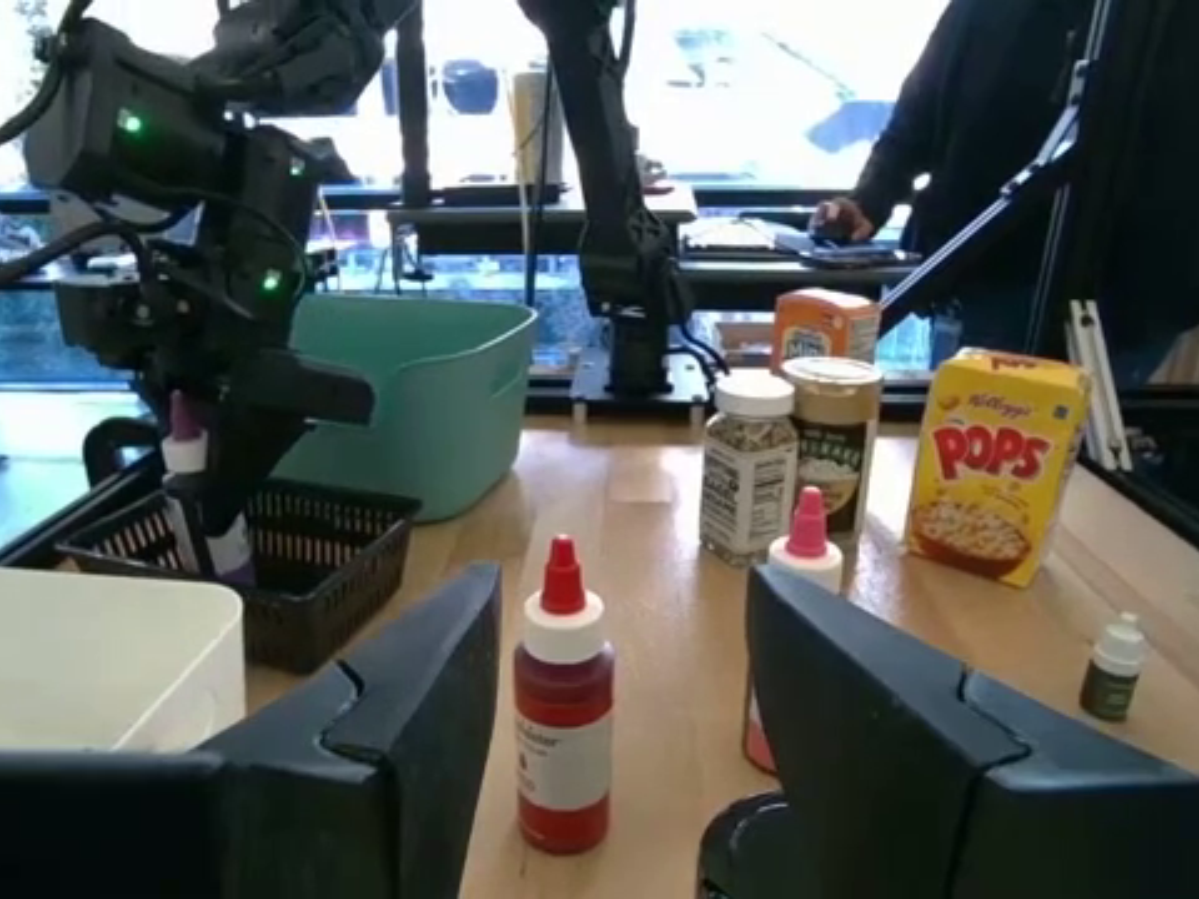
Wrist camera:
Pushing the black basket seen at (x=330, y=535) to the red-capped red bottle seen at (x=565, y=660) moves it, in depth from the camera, closer
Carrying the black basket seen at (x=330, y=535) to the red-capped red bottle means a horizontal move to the right in the frame.
